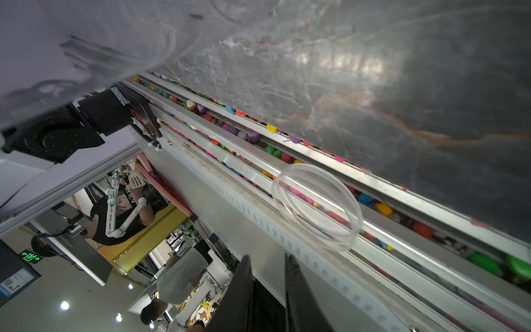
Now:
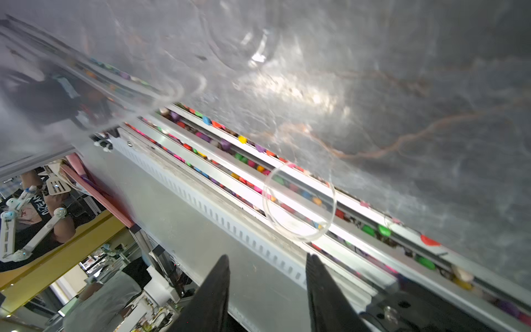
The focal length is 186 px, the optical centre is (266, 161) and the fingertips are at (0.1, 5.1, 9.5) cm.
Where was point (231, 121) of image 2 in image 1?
[250, 104]
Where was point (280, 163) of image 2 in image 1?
[325, 156]
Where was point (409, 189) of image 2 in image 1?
out of view
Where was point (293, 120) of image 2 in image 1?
[338, 87]
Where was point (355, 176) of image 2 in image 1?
[473, 181]
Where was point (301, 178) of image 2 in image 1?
[358, 177]
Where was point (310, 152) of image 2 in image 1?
[374, 139]
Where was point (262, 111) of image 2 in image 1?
[288, 82]
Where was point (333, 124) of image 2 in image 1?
[419, 82]
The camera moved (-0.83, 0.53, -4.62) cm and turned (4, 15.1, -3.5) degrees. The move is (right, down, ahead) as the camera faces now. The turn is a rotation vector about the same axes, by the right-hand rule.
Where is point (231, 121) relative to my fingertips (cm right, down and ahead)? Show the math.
Match in image 1: (250, 104)
Lens distortion: small
Corrected for the turn = (250, 104) rotated by (-4, -15.1, 3.5) degrees = (202, 113)
Shift in x = 202 - 231 = -29 px
Pixels from centre = 202 - 266 = -64 px
Depth = (focal length * move right - pixels from centre * move ahead) / shift = (186 * (-0.83) - (-64) * (-4.62)) / (-29) = (-154.38 - 295.68) / (-29) = -450.06 / (-29) = 15.5 cm
Right of the camera: about -3.0 cm
Down from the camera: about -3.1 cm
Offset = (right, down, depth) - fingertips = (-3.0, -3.1, 15.5) - (0.1, 5.1, 9.5) = (-3.1, -8.2, 6.0) cm
Would the fingertips close on that exact spot? no
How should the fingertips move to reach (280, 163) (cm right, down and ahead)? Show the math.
Match in image 1: (325, 156)
Lens distortion: small
Corrected for the turn = (325, 156) rotated by (-4, -15.1, 3.5) degrees = (274, 171)
Shift in y = 171 - 163 = 8 px, too small to triangulate
Depth: about 16.9 cm
Right of the camera = (x - centre x) * depth / focal length = (280 - 266) * 16.9 / 186 = 1.3 cm
Down from the camera = (y - centre y) * depth / focal length = (163 - 161) * 16.9 / 186 = 0.2 cm
Offset = (right, down, depth) - fingertips = (1.3, 0.2, 16.9) - (0.1, 5.1, 9.5) = (1.2, -4.9, 7.4) cm
Would the fingertips close on that exact spot? no
